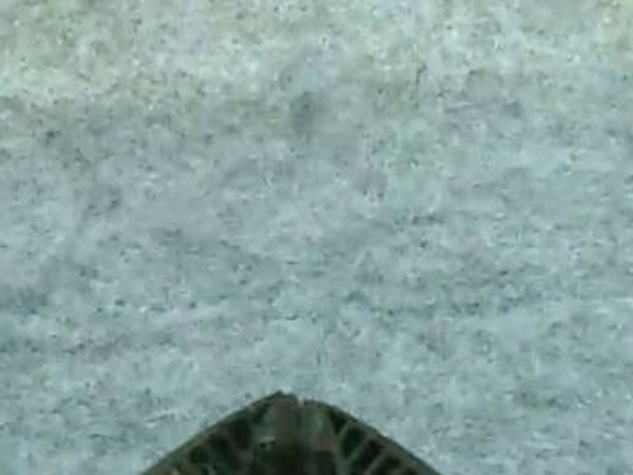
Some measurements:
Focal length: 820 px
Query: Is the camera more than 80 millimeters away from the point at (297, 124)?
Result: yes
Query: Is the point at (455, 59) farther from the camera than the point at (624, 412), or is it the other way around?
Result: the point at (455, 59)
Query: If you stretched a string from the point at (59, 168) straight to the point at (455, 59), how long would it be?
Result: 97 millimeters
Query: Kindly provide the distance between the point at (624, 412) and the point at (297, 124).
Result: 96 millimeters
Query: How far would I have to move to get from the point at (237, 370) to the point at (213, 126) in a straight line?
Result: 58 millimeters
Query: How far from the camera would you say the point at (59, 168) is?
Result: 192 millimeters
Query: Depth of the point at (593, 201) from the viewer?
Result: 185 millimeters
